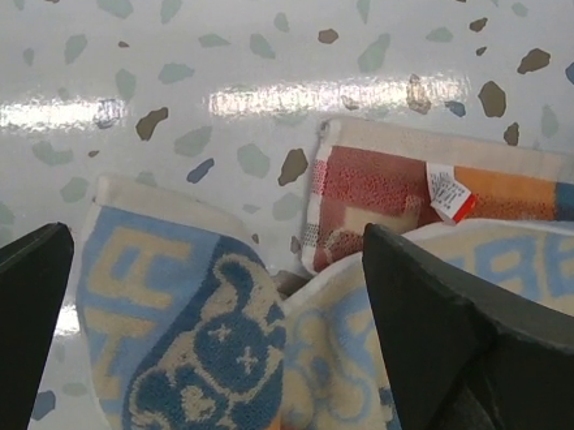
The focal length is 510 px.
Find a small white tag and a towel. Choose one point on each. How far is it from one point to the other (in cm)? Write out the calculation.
Small white tag: at (452, 200), depth: about 24.5 cm
Towel: at (180, 313), depth: about 23.0 cm
Gap across the image: about 13.9 cm
Depth gap = 24.5 - 23.0 = 1.5 cm
Distance = sqrt(gap across the image^2 + depth gap^2) = sqrt(13.9^2 + 1.5^2) = 14.0 cm
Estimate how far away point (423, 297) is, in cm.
10.0
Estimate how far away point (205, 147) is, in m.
0.252
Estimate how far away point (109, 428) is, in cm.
24.6
